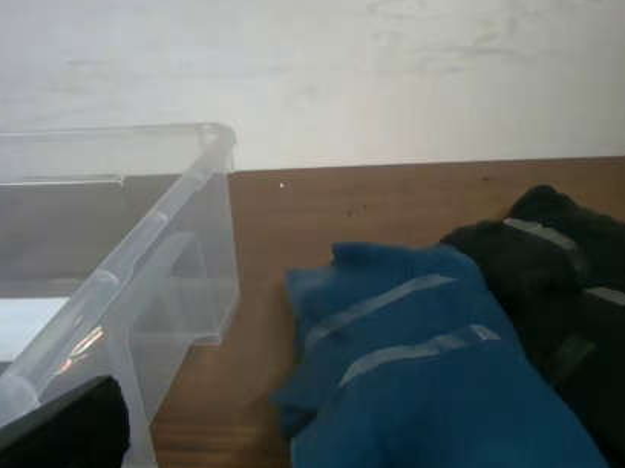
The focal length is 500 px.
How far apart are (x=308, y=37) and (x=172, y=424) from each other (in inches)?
16.55

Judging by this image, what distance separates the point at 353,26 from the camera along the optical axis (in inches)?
21.28

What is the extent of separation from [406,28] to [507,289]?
13.54 inches

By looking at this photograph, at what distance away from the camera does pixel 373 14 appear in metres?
0.531

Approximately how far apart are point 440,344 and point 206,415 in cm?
16.3

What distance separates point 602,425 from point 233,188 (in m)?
0.469

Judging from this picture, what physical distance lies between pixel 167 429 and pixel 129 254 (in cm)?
13.7

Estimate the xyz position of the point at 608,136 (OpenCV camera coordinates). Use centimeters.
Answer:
(35.9, -11.8, 56.4)

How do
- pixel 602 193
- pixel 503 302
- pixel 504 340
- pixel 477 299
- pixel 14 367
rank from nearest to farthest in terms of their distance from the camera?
pixel 14 367 → pixel 504 340 → pixel 477 299 → pixel 503 302 → pixel 602 193

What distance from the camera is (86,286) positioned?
0.206m

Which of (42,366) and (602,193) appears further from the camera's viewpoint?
(602,193)

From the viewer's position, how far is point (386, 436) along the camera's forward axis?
196mm

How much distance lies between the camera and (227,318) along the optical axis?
395mm

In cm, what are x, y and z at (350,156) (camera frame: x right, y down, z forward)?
(4.9, -9.7, 62.1)

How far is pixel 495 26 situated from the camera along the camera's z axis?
0.519 meters

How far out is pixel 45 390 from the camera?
6.77 inches

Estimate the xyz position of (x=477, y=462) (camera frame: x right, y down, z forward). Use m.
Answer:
(0.061, 0.085, 0.181)

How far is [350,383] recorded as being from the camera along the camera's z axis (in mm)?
228

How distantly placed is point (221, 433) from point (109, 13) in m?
0.483

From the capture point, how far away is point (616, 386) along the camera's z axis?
0.757 feet

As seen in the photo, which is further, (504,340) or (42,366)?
(504,340)

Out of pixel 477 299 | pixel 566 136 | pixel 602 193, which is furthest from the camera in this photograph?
pixel 566 136

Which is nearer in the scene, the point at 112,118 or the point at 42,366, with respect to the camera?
the point at 42,366
